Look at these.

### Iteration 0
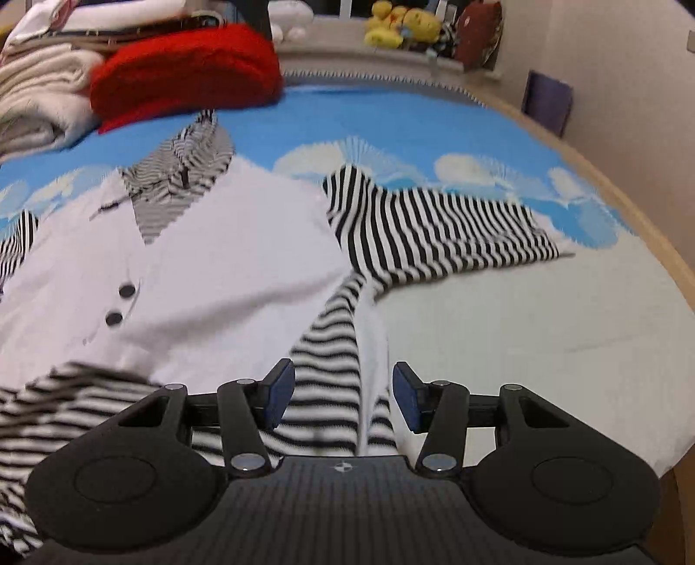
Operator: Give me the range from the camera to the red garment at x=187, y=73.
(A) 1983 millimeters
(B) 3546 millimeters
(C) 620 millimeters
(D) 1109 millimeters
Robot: C
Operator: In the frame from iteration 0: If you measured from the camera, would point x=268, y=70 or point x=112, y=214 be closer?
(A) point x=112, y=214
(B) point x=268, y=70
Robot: A

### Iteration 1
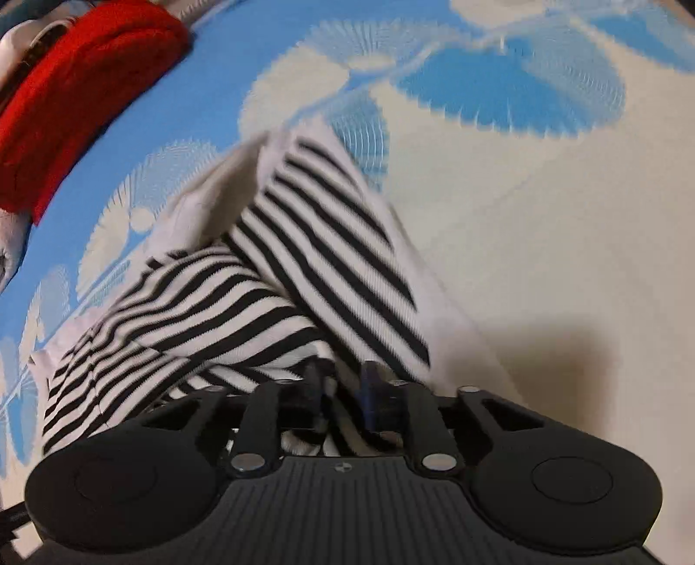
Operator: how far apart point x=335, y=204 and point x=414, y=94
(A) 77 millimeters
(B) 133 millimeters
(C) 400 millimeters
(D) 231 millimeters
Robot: B
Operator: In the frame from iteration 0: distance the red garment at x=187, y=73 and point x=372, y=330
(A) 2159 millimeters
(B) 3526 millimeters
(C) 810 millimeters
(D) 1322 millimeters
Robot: C
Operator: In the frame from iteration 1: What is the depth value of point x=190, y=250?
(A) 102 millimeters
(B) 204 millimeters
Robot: B
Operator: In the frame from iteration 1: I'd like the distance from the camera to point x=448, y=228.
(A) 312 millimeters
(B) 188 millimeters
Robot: B
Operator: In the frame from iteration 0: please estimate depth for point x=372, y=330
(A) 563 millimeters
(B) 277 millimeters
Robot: B
